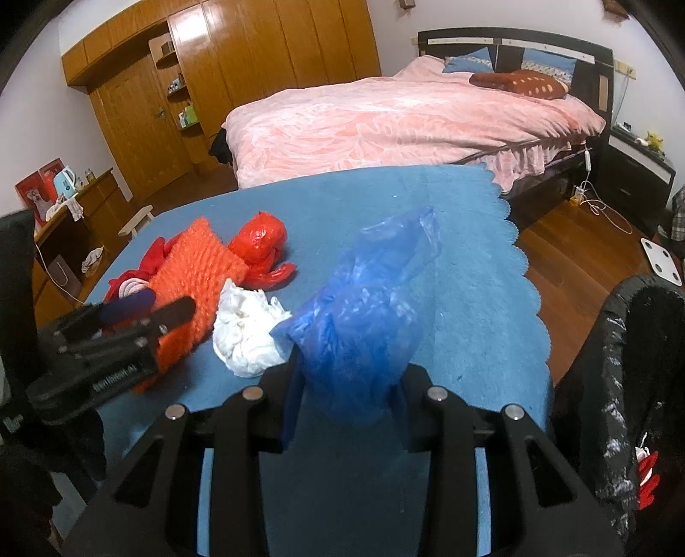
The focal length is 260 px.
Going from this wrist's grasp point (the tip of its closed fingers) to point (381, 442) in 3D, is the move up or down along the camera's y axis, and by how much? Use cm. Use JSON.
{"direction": "down", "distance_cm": 4.6}

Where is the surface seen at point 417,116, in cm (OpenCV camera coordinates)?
(17.5, -38.9, 51.7)

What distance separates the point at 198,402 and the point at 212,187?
2390 millimetres

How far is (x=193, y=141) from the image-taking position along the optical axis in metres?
2.37

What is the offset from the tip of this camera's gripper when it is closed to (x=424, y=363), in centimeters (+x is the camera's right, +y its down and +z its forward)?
(4.5, 1.1, 1.1)

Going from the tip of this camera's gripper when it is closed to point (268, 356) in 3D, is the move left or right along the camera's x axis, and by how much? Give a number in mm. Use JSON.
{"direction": "left", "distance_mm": 44}

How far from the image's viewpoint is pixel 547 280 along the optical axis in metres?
0.71

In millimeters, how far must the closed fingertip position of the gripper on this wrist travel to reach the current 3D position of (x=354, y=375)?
41

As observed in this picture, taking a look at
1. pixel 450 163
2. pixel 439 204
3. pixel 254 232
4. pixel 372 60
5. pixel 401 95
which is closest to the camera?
pixel 254 232

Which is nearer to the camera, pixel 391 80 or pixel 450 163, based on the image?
pixel 450 163

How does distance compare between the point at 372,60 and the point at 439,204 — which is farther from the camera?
the point at 372,60

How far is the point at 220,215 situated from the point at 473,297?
1.070 feet

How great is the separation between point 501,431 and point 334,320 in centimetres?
6.8

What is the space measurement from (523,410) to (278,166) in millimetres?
497

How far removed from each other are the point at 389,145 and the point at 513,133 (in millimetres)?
449

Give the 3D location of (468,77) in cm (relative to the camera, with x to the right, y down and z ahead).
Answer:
(80.7, -132.0, 117.2)

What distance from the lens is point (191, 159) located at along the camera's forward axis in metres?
2.50

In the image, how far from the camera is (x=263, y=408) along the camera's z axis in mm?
72

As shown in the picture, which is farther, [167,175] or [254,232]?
[167,175]

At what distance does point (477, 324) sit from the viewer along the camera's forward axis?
150 mm

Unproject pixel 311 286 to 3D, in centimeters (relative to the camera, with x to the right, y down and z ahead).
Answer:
(-2.4, 0.4, 19.9)

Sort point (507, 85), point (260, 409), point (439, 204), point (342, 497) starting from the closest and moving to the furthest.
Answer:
point (260, 409) → point (342, 497) → point (439, 204) → point (507, 85)

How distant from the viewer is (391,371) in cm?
8.7

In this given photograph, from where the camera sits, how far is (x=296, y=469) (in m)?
0.11

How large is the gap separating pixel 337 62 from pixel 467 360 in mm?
3420

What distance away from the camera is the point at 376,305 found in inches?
3.44

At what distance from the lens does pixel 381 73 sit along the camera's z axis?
8.490ft
